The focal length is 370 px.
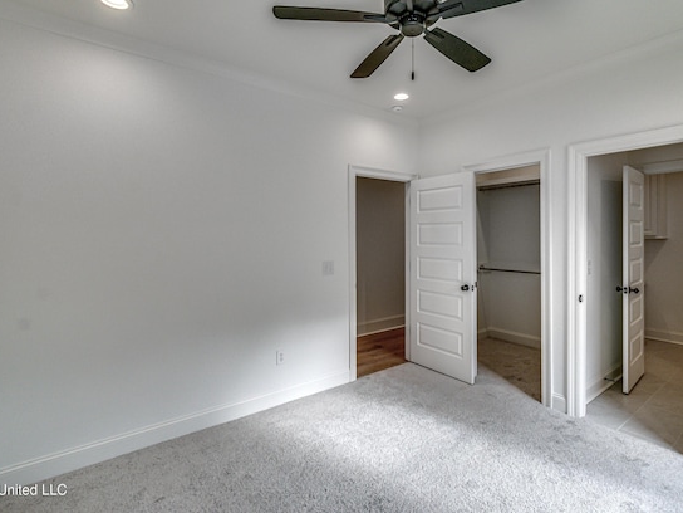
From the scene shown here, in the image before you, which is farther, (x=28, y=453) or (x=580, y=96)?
(x=580, y=96)

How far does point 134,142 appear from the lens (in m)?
2.54

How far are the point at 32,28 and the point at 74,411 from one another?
2.25 m

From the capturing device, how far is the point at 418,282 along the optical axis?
3.96 m

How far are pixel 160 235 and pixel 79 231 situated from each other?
438mm

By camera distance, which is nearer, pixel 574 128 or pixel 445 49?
pixel 445 49

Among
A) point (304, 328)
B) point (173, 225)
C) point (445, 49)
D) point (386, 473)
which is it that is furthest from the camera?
point (304, 328)

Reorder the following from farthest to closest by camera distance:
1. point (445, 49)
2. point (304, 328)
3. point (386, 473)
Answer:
point (304, 328)
point (386, 473)
point (445, 49)

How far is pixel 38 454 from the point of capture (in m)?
2.28

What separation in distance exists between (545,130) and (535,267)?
2.18 m

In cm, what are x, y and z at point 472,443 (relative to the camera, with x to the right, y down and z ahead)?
(90, 127, 248)

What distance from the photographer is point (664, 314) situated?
4679 mm

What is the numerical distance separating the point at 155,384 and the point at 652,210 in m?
5.90

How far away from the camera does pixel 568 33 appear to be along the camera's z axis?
227 cm

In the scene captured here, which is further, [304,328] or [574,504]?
[304,328]

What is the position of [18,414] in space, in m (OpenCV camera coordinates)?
(-1.82, 0.89, 2.23)

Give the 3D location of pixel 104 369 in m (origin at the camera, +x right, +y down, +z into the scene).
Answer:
(-1.49, 0.71, 2.46)

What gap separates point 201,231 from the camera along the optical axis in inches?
110

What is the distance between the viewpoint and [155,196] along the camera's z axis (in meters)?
2.61

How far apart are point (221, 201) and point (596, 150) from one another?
2.82 m

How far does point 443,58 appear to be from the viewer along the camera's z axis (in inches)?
102

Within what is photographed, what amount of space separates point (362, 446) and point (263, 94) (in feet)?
8.97

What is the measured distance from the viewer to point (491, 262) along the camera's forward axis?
5114 millimetres
